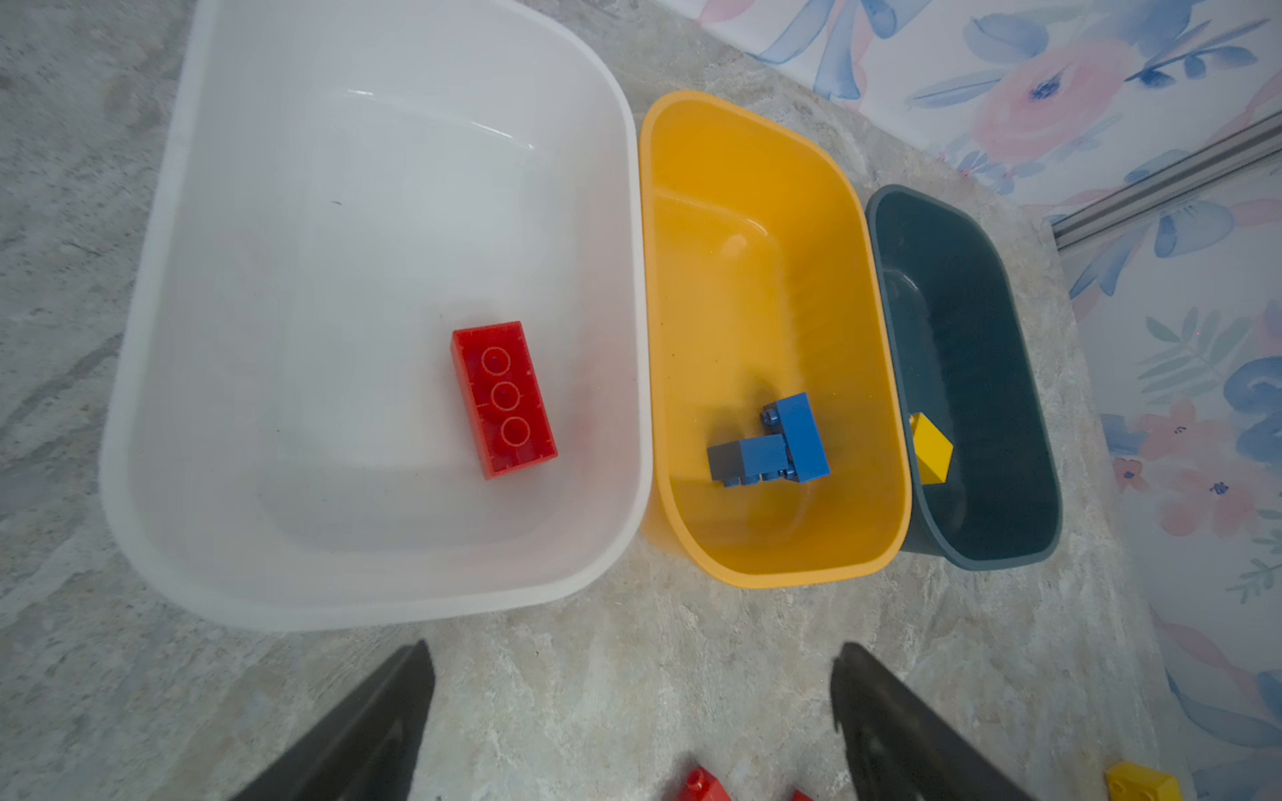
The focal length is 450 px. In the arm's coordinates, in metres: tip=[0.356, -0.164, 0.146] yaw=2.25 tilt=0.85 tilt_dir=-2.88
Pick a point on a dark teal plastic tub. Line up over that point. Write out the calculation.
Dark teal plastic tub: pixel (973, 312)
Going straight down, the gripper lands at: (506, 608)
Offset right in the image ≈ 0.358 m
Offset up in the image ≈ 0.200 m
Image right, in the arm's axes = (cos(yaw), sin(yaw)) = (cos(2.25), sin(2.25)) = (-0.628, 0.778)
Image up, in the arm's axes = (-sin(yaw), cos(yaw)) = (-0.778, -0.628)
Move = offset right * image right + offset up * image up = 0.358 * (-0.628, 0.778) + 0.200 * (-0.778, -0.628) = (-0.380, 0.153) m
New position = tip + move = (0.356, -0.164) + (-0.380, 0.153) = (-0.024, -0.011) m
Distance to move = sqrt((-0.380)^2 + 0.153^2) = 0.410 m
Lined up to begin with (within 0.02 m)? 0.410 >= 0.02, so no
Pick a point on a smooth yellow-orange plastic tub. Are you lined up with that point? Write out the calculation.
Smooth yellow-orange plastic tub: pixel (729, 208)
Going straight down, the gripper lands at: (506, 608)
Offset right in the image ≈ 0.135 m
Offset up in the image ≈ 0.241 m
Image right, in the arm's axes = (cos(yaw), sin(yaw)) = (cos(2.25), sin(2.25)) = (-0.628, 0.778)
Image up, in the arm's axes = (-sin(yaw), cos(yaw)) = (-0.778, -0.628)
Move = offset right * image right + offset up * image up = 0.135 * (-0.628, 0.778) + 0.241 * (-0.778, -0.628) = (-0.272, -0.046) m
New position = tip + move = (0.356, -0.164) + (-0.272, -0.046) = (0.084, -0.210) m
Distance to move = sqrt((-0.272)^2 + (-0.046)^2) = 0.276 m
Lined up (within 0.02 m)? 0.276 >= 0.02, so no
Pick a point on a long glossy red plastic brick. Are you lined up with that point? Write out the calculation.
Long glossy red plastic brick: pixel (505, 402)
Going straight down, the gripper lands at: (506, 608)
Offset right in the image ≈ -0.011 m
Offset up in the image ≈ 0.086 m
Image right, in the arm's axes = (cos(yaw), sin(yaw)) = (cos(2.25), sin(2.25)) = (-0.628, 0.778)
Image up, in the arm's axes = (-sin(yaw), cos(yaw)) = (-0.778, -0.628)
Move = offset right * image right + offset up * image up = -0.011 * (-0.628, 0.778) + 0.086 * (-0.778, -0.628) = (-0.060, -0.063) m
New position = tip + move = (0.356, -0.164) + (-0.060, -0.063) = (0.296, -0.227) m
Distance to move = sqrt((-0.060)^2 + (-0.063)^2) = 0.087 m
Lined up (within 0.02 m)? 0.087 >= 0.02, so no
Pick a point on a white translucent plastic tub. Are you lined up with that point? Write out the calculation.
White translucent plastic tub: pixel (208, 208)
Going straight down, the gripper lands at: (506, 608)
Offset right in the image ≈ -0.117 m
Offset up in the image ≈ 0.127 m
Image right, in the arm's axes = (cos(yaw), sin(yaw)) = (cos(2.25), sin(2.25)) = (-0.628, 0.778)
Image up, in the arm's axes = (-sin(yaw), cos(yaw)) = (-0.778, -0.628)
Move = offset right * image right + offset up * image up = -0.117 * (-0.628, 0.778) + 0.127 * (-0.778, -0.628) = (-0.025, -0.171) m
New position = tip + move = (0.356, -0.164) + (-0.025, -0.171) = (0.331, -0.335) m
Distance to move = sqrt((-0.025)^2 + (-0.171)^2) = 0.173 m
Lined up (within 0.02 m)? 0.173 >= 0.02, so no
